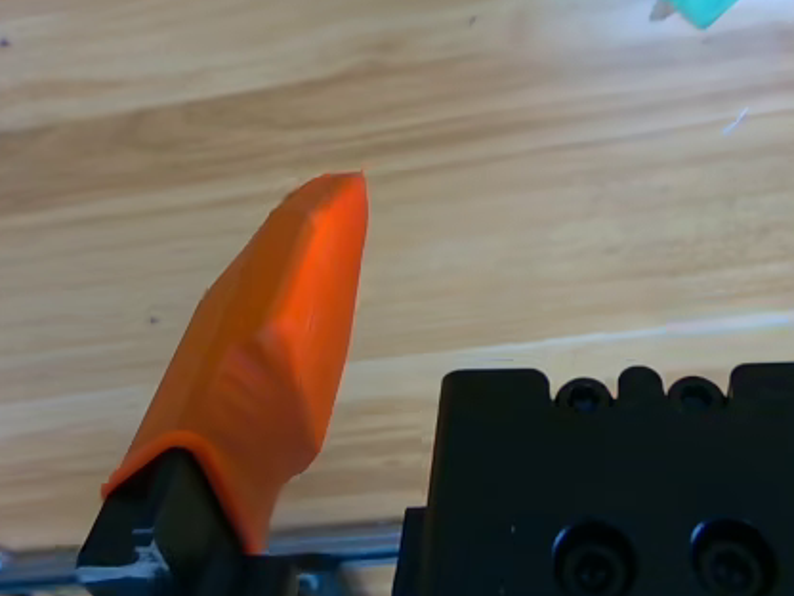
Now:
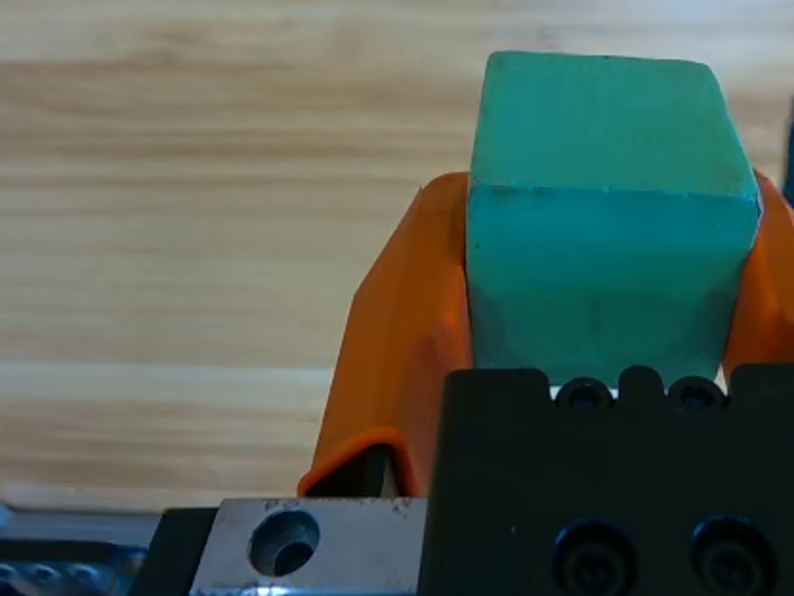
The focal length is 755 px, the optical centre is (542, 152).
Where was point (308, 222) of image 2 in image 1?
[491, 197]
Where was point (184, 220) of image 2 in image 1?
[387, 213]
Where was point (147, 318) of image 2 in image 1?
[354, 314]
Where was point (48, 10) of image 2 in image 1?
[281, 41]
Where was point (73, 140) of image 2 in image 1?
[296, 153]
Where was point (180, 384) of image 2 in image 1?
[382, 379]
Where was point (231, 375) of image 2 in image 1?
[427, 362]
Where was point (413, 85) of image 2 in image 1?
[574, 56]
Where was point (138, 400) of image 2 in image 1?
[344, 401]
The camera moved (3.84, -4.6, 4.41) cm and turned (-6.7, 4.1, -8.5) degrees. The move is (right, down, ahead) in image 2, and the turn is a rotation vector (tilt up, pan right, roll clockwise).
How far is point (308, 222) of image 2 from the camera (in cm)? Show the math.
In image 1: (491, 197)
Lens distortion: small
Without the rotation = (491, 197) rotated by (6.7, -4.1, 8.5) degrees = (437, 97)
Parallax in x = 437 - 308 = 129 px
Pixels from centre = 437 - 542 = -105 px
Depth = (focal length * move right - pixels from centre * move ahead) / parallax = (755 * 3.84 - (-105) * 4.41) / 129 = (2899.2 - (-463.05)) / 129 = 3362.25 / 129 = 26.1 cm
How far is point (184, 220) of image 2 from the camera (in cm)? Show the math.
In image 1: (387, 213)
Lens distortion: small
Without the rotation = (387, 213) rotated by (6.7, -4.1, 8.5) degrees = (329, 97)
Parallax in x = 329 - 184 = 145 px
Pixels from centre = 329 - 542 = -213 px
Depth = (focal length * move right - pixels from centre * move ahead) / parallax = (755 * 3.84 - (-213) * 4.41) / 145 = (2899.2 - (-939.33)) / 145 = 3838.53 / 145 = 26.5 cm
